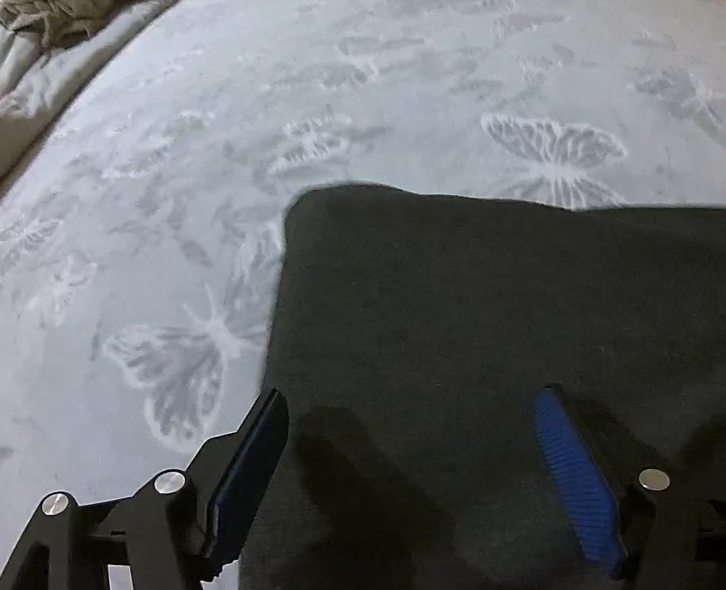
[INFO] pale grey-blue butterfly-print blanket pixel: <412, 46>
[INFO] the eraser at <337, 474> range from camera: Not in view
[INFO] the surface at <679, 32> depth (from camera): 35.2 centimetres
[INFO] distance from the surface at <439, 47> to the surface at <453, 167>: 20.3 centimetres
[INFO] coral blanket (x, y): Not in view
